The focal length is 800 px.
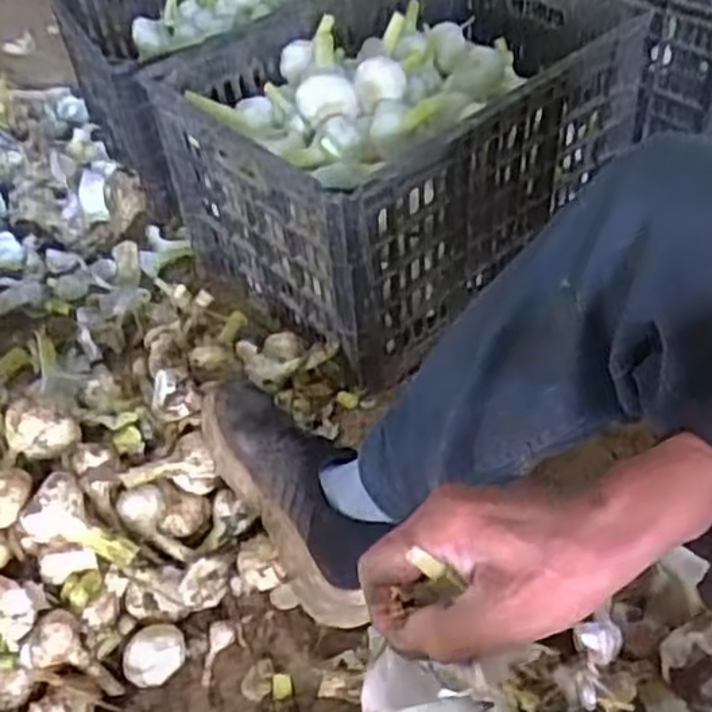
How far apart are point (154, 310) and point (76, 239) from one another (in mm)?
190

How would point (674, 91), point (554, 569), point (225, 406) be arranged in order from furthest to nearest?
1. point (674, 91)
2. point (225, 406)
3. point (554, 569)

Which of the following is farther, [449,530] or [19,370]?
[19,370]

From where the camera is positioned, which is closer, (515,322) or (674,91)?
(515,322)

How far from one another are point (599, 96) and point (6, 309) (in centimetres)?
75.2

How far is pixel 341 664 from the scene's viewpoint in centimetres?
68.8

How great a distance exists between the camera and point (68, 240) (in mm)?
1102

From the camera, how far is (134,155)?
109.8 cm

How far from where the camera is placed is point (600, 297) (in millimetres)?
463

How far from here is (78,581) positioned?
683 millimetres

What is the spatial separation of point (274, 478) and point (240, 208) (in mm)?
326

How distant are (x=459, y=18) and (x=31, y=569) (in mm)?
828

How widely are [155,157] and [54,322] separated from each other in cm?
24.3

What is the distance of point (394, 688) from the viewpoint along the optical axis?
1.062ft

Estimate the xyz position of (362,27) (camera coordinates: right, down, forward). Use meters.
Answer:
(0.009, -0.429, 1.077)

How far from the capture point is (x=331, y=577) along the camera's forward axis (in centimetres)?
67.1

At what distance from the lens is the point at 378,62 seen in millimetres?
844

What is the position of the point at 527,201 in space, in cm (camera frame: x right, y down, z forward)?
(20.0, -17.9, 93.2)

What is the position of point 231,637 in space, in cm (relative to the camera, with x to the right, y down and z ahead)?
(-11.0, 25.0, 70.5)

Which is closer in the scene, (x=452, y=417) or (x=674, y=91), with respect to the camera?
(x=452, y=417)

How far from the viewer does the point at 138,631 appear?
2.265 ft

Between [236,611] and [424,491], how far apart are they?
23.1 centimetres

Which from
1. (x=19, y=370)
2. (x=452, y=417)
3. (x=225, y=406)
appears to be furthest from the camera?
(x=19, y=370)
